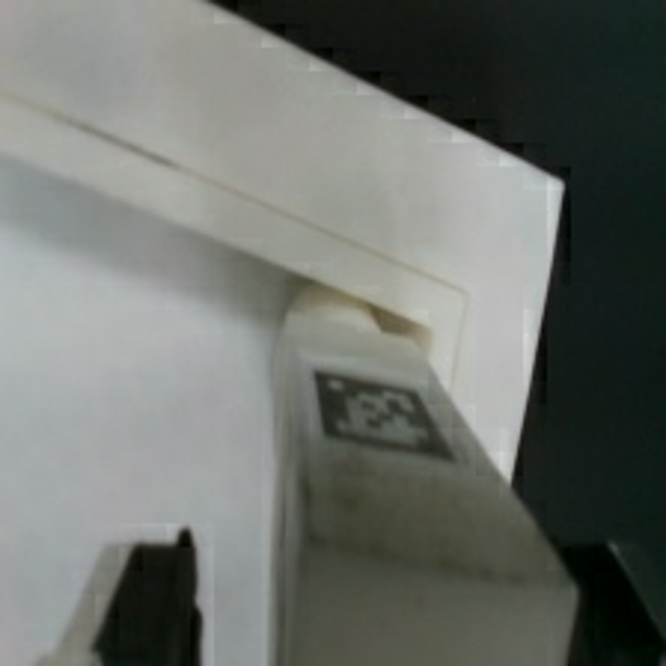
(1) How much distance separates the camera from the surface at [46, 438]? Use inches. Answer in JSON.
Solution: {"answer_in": 5.1}
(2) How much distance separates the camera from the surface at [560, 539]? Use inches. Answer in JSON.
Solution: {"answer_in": 6.3}
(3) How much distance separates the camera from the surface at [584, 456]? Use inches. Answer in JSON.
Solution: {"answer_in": 6.2}
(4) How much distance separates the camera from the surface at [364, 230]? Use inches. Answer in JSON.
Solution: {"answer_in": 4.3}
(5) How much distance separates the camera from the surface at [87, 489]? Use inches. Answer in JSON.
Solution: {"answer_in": 5.2}
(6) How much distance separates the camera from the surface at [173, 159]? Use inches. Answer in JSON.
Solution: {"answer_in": 3.9}
